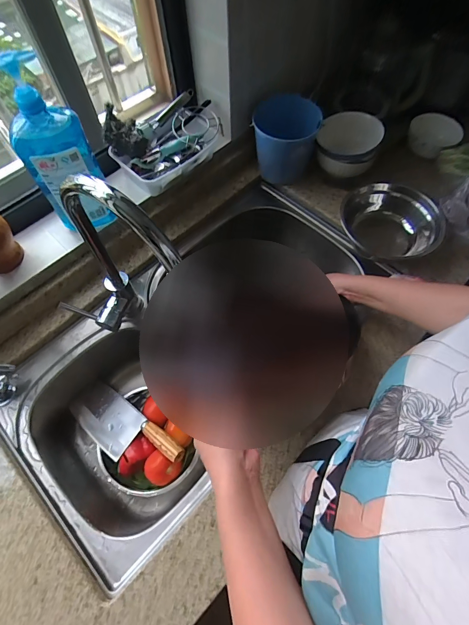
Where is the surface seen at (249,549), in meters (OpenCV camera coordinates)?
(0.014, 0.225, 0.317)

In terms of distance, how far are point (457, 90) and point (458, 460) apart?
100.6cm

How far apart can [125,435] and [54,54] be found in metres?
0.683

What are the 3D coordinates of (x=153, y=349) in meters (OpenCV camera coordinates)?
(-0.172, 0.078, 0.713)

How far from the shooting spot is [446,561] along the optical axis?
6.48 inches

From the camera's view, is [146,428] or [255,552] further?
[146,428]

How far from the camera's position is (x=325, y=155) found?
0.755 m

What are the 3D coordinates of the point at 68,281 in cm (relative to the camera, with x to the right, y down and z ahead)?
(-32.8, -6.2, 66.2)

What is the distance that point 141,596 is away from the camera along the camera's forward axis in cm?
47.3

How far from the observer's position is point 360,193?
76.5cm

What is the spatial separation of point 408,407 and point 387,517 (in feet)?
0.263

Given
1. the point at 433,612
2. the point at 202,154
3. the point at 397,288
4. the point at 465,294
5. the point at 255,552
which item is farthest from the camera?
the point at 202,154

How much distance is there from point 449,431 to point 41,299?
67.3cm

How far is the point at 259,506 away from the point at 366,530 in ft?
0.540

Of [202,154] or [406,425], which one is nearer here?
[406,425]

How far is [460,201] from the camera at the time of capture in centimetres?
63.5

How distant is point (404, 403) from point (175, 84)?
792mm

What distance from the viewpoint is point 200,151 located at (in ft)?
2.386

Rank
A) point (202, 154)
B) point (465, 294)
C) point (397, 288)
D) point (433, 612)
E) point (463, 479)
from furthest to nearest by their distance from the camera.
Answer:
point (202, 154) > point (397, 288) > point (465, 294) > point (463, 479) > point (433, 612)

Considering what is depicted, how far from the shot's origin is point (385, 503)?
0.680 ft

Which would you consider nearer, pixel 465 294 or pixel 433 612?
pixel 433 612

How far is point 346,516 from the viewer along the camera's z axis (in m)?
0.231

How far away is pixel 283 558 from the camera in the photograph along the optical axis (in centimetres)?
32.0
